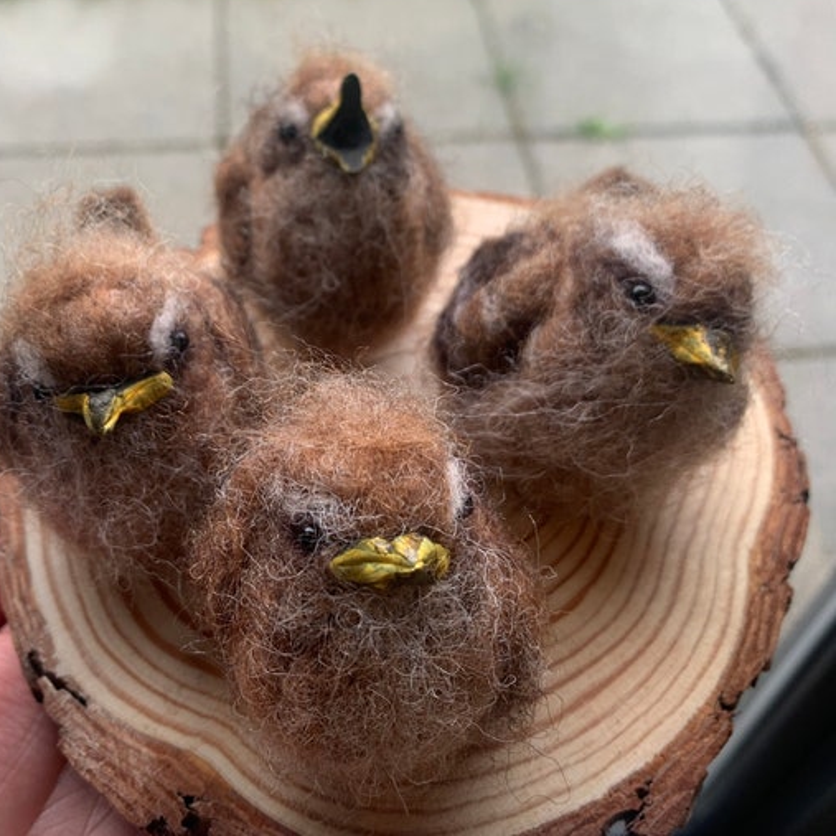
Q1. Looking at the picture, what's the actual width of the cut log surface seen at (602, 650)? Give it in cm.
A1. Approximately 13.9 centimetres.

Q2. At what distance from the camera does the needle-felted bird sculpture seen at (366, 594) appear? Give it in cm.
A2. Approximately 24.2 centimetres.

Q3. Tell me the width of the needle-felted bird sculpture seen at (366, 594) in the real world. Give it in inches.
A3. Approximately 2.0 inches.

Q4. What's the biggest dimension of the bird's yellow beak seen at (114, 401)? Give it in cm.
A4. Approximately 2.0 centimetres.

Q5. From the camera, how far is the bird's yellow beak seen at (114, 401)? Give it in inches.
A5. Approximately 10.4 inches.

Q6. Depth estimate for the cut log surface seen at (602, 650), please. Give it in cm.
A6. Approximately 29.3 centimetres.

